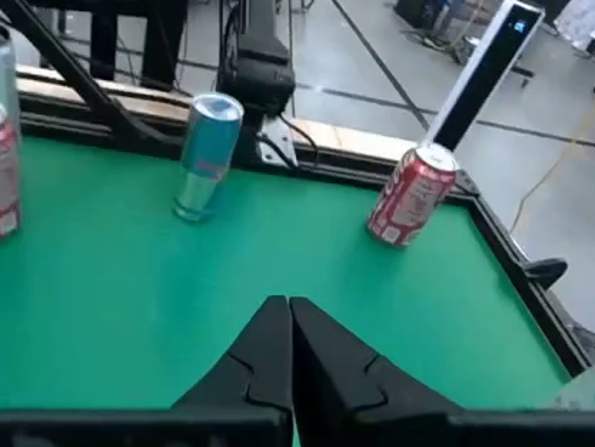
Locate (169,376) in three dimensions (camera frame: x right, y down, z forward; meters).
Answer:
(-0.106, 0.126, 0.368)

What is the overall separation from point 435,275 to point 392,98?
3175 mm

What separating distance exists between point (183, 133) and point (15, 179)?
0.925 feet

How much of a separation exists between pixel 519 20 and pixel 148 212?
2.103 metres

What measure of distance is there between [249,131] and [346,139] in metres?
0.209

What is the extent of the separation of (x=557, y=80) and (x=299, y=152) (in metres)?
5.501

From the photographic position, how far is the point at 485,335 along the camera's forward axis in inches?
21.03

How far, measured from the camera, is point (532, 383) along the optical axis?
1.652 feet

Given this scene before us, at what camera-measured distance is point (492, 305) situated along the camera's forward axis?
0.581 meters

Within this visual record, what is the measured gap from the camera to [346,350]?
0.077 m

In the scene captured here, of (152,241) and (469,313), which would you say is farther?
(469,313)

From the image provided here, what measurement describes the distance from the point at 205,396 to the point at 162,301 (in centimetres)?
38.5

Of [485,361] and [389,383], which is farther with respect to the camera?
[485,361]

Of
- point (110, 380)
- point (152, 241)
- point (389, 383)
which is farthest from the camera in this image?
point (152, 241)

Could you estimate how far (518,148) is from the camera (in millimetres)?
3526

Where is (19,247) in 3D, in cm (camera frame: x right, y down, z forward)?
(-26.6, 2.2, 41.3)

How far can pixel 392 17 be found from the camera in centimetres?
532.7

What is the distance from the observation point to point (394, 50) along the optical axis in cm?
442.9

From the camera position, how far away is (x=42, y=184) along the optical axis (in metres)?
0.484

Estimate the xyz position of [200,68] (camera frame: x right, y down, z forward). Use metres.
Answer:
(-0.622, -0.985, 2.921)

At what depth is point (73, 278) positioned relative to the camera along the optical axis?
16.02 inches

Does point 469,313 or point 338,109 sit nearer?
point 469,313

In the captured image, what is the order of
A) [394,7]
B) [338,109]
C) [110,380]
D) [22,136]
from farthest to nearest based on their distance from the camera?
[394,7] → [338,109] → [22,136] → [110,380]
